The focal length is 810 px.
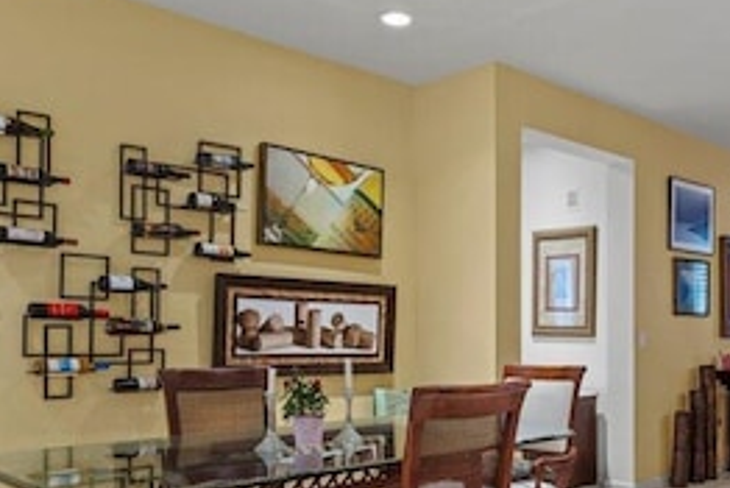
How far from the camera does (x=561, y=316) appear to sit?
6151 millimetres

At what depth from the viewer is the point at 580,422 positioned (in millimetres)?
5521

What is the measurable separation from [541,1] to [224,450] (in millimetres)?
2450

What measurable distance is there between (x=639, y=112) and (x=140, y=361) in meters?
3.65

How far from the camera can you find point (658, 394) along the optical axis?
558 cm

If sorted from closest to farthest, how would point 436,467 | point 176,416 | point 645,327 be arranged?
1. point 436,467
2. point 176,416
3. point 645,327

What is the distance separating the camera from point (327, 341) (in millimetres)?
4614

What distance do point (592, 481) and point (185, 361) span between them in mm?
3036

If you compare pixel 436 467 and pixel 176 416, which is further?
pixel 176 416

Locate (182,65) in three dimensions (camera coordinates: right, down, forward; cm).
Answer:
(-84, -85, 435)

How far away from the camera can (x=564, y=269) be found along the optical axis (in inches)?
243

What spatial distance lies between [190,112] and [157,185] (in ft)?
1.41

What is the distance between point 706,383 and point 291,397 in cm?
415

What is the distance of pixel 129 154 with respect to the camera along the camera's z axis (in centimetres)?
413

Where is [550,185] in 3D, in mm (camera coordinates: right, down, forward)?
(1497, -461, 6349)

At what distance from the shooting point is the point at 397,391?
4486mm

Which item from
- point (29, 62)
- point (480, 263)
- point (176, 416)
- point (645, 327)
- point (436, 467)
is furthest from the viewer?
point (645, 327)

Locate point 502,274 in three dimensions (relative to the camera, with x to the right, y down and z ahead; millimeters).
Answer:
(804, 180, 4563)

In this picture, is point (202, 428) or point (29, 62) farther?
point (29, 62)

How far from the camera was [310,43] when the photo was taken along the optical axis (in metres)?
4.63

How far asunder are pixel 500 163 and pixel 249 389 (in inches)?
79.7

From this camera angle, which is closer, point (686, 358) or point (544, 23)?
point (544, 23)

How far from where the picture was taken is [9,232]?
3707 millimetres
